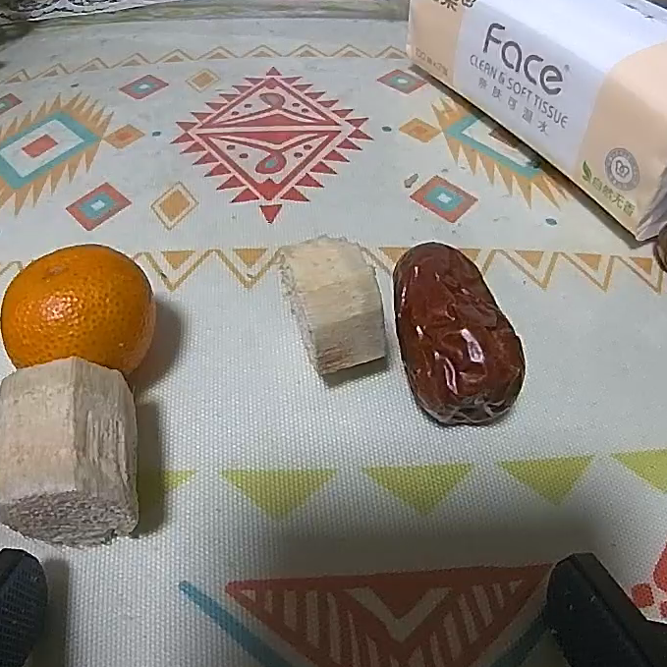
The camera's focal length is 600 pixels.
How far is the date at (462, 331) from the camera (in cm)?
13.1
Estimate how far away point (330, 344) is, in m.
0.129
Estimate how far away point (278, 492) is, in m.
0.127
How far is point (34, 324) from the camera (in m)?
0.120
